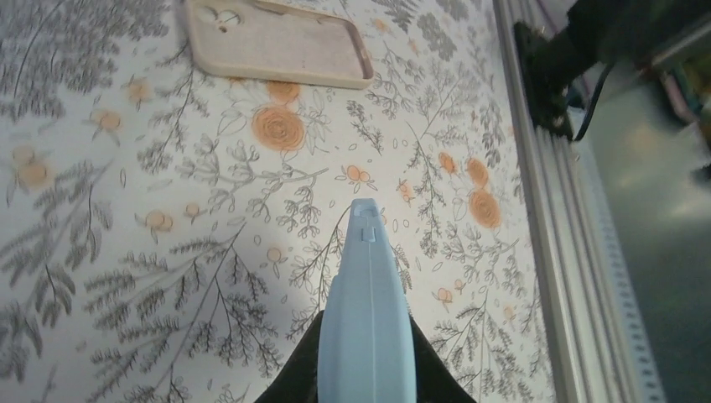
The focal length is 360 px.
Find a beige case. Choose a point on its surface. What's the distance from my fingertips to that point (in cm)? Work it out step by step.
Where the fingertips would meet: at (363, 332), depth ≈ 9.5 cm
Beige case: at (257, 39), depth ≈ 28.9 cm
Forward = object depth - fingertip depth = 28.9 - 9.5 = 19.4 cm
Right of the fingertips ≈ -8.1 cm
Down from the fingertips ≈ -16.3 cm
Distance = √(forward² + right² + down²) = √(19.4² + (-8.1)² + (-16.3)²) = 26.6 cm
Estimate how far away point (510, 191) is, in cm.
37.6
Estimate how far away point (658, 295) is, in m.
0.43
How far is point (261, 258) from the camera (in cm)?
22.2
